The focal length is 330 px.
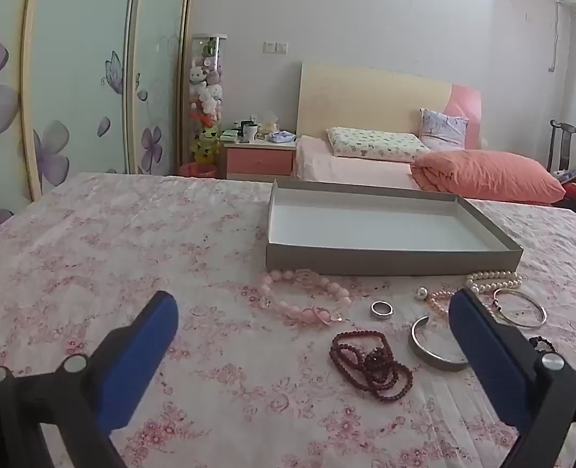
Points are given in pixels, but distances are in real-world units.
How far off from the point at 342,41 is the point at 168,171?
156.9 cm

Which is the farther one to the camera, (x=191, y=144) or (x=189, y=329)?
(x=191, y=144)

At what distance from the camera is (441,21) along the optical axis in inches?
76.73

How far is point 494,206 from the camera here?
58.4 cm

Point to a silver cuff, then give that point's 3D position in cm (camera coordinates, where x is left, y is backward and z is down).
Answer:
[433,349], at (-12.5, -25.4, 10.4)

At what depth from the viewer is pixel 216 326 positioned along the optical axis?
27.3cm

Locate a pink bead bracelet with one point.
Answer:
(311, 285)

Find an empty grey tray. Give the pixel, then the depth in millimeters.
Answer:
(391,258), 340 millimeters

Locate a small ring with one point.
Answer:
(381, 309)

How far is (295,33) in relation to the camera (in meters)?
2.033

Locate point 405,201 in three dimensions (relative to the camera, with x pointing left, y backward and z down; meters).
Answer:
(-0.198, -0.527, -0.054)

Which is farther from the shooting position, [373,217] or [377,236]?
[373,217]

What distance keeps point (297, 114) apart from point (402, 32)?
104.7 centimetres

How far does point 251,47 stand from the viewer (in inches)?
81.81

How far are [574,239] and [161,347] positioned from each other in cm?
69.6

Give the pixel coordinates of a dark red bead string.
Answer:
[372,360]

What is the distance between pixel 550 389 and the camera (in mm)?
49

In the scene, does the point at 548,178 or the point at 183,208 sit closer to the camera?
the point at 183,208

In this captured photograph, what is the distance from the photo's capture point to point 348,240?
422 mm

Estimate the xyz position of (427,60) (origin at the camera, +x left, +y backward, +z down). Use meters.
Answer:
(-1.068, -2.108, -1.331)

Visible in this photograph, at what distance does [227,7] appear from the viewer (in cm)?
192.5

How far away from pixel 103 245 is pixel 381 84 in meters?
2.285
